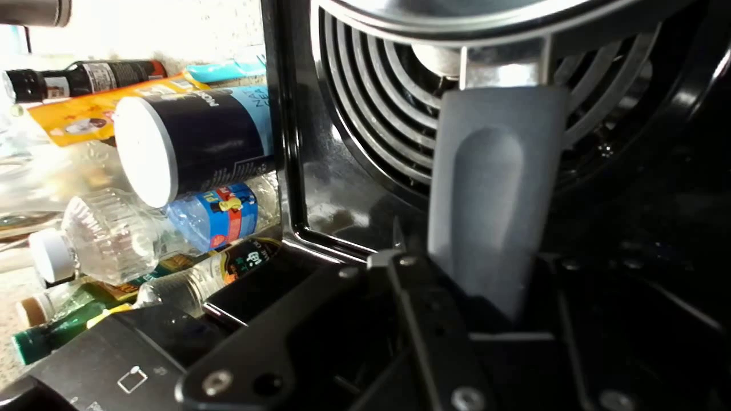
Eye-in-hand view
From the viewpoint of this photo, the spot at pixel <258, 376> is 3.5 in away.
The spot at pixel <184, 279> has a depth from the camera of 15.8 in.
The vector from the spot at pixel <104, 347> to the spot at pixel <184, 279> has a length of 5.9 in.
